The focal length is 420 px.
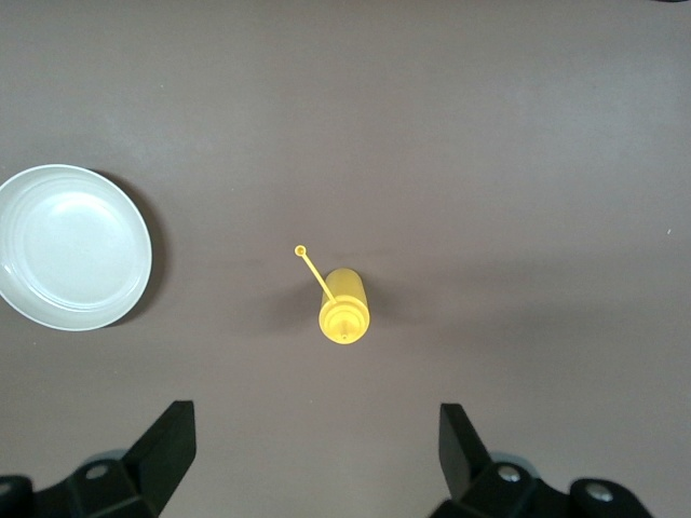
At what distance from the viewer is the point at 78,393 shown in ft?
1.790

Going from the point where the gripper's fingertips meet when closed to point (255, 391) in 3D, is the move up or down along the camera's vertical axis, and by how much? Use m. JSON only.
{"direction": "down", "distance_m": 0.112}

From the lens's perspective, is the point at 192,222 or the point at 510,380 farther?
the point at 510,380

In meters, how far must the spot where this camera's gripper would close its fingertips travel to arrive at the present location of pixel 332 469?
0.468

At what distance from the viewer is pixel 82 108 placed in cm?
48.5

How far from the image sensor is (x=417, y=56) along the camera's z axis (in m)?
0.482

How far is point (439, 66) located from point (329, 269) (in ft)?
0.897

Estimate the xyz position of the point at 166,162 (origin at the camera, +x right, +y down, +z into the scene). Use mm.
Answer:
(-217, -118, 498)

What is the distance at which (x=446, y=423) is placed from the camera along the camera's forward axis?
0.136 meters

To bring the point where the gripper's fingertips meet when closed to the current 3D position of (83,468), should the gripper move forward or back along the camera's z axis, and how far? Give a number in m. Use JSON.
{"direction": "back", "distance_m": 0.059}

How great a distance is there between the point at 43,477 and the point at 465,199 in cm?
67.3

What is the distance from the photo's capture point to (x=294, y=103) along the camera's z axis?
48.9cm

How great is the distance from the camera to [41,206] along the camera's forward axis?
49.6 centimetres

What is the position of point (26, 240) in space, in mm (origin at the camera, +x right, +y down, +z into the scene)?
(-391, -25, 502)

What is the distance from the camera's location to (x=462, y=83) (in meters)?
0.488

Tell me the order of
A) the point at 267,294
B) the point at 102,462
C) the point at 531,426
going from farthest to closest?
1. the point at 531,426
2. the point at 267,294
3. the point at 102,462

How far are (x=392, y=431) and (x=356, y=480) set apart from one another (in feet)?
0.293

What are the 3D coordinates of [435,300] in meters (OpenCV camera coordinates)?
(0.111, 0.050, 0.531)

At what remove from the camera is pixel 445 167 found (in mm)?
504

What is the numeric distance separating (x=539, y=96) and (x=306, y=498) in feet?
1.985

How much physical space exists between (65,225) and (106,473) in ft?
1.627

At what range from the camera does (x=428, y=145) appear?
49.9cm

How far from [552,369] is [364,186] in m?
0.347

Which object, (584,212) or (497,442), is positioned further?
(497,442)

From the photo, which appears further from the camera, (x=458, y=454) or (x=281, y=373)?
(x=281, y=373)

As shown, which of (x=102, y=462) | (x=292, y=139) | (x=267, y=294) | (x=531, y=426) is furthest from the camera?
(x=531, y=426)

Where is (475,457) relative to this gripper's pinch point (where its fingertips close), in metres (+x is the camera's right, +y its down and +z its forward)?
(0.046, -0.006, -0.049)
